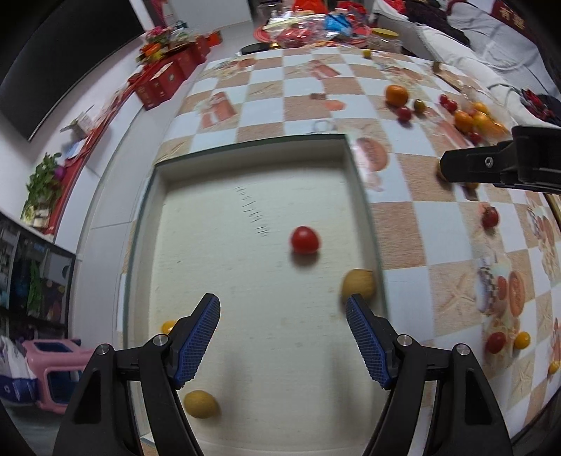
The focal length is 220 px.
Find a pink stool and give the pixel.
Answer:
[53, 368]

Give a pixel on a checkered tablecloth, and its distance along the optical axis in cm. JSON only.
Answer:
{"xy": [414, 242], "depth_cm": 17.4}

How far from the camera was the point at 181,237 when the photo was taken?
202 mm

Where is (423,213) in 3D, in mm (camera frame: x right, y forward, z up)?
(140, 182, 26)

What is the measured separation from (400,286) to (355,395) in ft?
0.33

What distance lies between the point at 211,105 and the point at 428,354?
0.39 meters

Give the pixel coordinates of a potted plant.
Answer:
(44, 181)

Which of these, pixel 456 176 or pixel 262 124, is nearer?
pixel 456 176

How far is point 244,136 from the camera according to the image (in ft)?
0.82

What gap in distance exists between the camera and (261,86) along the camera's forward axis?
300mm

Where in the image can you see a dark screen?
(60, 56)

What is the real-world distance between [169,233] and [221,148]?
0.339 feet

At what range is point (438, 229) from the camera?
17.4 cm

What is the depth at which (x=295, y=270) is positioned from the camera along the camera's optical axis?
0.18m

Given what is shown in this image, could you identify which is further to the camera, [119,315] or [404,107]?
[404,107]

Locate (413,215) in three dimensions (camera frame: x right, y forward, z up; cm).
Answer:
(12.7, 18.3, 2.3)

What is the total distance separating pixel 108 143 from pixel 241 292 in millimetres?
1710

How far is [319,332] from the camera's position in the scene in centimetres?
15.6

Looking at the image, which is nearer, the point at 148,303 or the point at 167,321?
the point at 167,321

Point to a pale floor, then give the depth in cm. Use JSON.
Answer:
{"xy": [105, 246], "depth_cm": 93.6}

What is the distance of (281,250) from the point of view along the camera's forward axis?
18.3 cm

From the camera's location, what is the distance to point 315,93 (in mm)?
274
